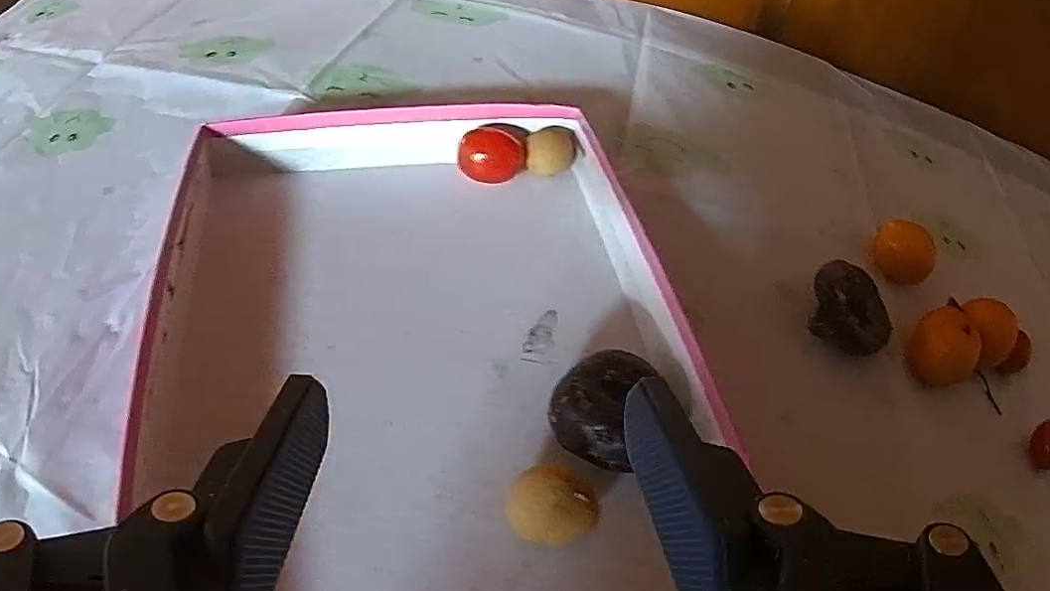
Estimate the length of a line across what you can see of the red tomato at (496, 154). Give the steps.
True size ~ 3.1 cm
Opposite edges: (458, 154), (525, 154)
Apparent size = 525 - 458 = 67 px
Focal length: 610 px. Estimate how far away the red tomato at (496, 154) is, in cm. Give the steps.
Depth = focal length * true size / apparent size = 610 * 3.1 / 67 = 28.2 cm
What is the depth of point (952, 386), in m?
0.227
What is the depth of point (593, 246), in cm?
26.5
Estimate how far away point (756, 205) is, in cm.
30.2
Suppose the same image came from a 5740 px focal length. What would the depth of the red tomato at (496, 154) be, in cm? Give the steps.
Depth = focal length * true size / apparent size = 5740 * 3.1 / 67 = 265.6 cm
